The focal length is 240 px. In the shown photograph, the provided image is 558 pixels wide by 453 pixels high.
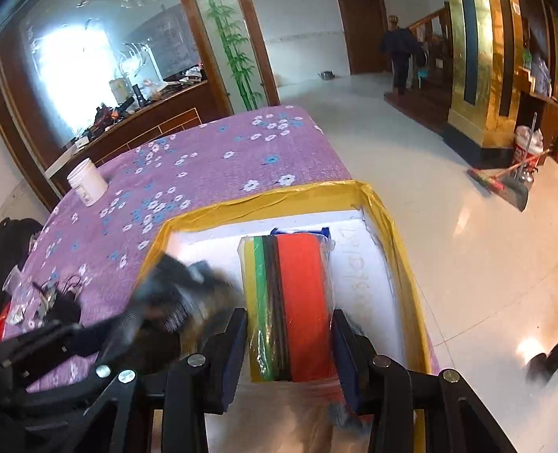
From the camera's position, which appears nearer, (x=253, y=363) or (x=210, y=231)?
(x=253, y=363)

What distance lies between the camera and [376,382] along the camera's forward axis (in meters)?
0.06

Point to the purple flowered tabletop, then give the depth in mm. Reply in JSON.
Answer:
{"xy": [212, 157], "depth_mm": 455}

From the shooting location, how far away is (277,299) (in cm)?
11.8

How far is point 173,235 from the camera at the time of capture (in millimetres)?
264

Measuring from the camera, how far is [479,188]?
1228 millimetres

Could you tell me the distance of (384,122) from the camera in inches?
82.50

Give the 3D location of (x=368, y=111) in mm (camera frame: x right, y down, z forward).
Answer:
(975, -1307, 2349)

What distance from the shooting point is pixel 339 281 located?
0.629 feet

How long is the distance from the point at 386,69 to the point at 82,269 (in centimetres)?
530.5

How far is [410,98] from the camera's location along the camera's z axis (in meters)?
2.25

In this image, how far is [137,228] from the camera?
0.35 m

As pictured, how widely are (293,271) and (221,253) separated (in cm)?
14.5

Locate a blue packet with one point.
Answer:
(302, 231)

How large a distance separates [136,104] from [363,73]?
434.6cm

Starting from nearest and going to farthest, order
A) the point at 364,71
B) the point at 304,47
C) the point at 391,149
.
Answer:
the point at 391,149 → the point at 304,47 → the point at 364,71

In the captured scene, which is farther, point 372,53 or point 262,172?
point 372,53

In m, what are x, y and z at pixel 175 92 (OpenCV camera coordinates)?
(-0.510, -0.674, 0.980)

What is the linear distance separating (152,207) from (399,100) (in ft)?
9.81

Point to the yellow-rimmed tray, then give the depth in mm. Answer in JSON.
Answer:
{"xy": [258, 204], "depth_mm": 243}
